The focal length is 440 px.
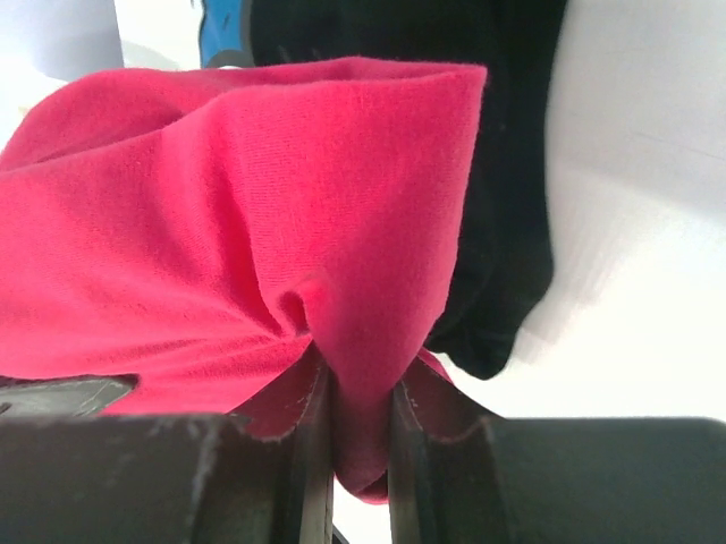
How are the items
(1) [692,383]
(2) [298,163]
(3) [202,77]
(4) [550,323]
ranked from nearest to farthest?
(2) [298,163], (3) [202,77], (1) [692,383], (4) [550,323]

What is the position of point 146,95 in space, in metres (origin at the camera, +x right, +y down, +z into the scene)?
(-0.064, -0.054, 0.129)

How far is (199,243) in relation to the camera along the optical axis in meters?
0.122

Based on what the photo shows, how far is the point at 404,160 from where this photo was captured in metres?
0.092

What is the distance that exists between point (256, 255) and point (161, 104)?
5.7cm

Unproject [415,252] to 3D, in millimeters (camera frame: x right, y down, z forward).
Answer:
(11, -6, 96)

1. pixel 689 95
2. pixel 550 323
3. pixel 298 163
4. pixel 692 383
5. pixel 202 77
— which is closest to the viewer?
pixel 298 163

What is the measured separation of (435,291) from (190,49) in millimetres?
372

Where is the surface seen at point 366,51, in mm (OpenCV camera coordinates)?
(1, -97, 188)

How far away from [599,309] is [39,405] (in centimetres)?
21.8

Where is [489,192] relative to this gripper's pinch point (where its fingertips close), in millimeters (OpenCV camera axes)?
(57, -56, 46)

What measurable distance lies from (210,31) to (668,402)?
28.9 centimetres

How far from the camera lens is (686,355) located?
17.3 centimetres

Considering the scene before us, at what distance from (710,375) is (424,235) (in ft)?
0.489

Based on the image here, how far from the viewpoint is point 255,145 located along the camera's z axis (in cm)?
10.1

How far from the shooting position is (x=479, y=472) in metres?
0.034

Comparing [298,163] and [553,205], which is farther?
[553,205]

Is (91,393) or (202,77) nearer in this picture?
(202,77)

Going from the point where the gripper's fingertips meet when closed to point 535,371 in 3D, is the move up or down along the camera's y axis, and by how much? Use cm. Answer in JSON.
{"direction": "down", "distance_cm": 3.0}

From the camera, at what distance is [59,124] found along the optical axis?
0.138 m

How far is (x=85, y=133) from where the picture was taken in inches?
5.34

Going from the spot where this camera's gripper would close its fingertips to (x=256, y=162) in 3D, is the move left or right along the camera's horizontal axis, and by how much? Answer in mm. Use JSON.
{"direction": "left", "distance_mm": 23}

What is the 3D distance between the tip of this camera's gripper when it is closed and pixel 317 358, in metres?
0.044

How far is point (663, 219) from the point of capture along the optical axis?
0.540 feet

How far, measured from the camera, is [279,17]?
0.207 metres

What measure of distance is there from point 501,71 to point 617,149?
0.177ft

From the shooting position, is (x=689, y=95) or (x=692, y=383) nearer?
(x=689, y=95)
